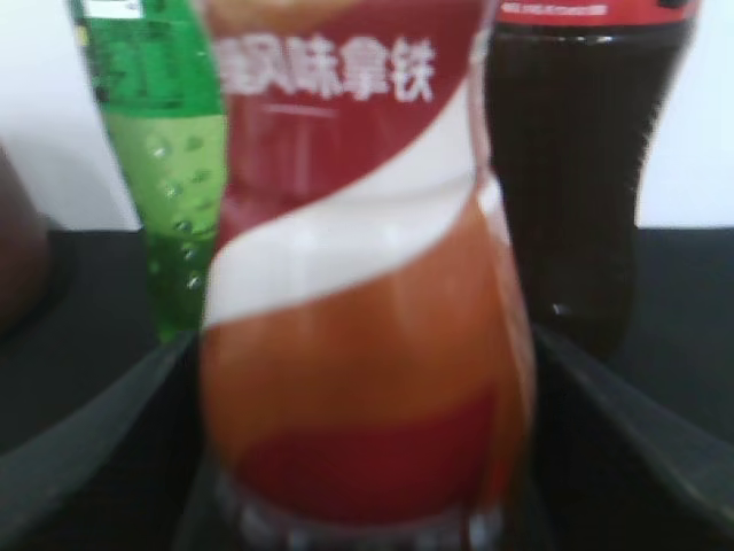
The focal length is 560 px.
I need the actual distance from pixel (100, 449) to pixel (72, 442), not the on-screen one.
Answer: 0.4 centimeters
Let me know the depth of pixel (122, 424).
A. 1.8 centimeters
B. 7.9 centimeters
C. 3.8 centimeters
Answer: B.
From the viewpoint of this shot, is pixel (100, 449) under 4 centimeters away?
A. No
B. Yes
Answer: A.
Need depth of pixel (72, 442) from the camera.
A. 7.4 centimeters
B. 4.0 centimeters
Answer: A.
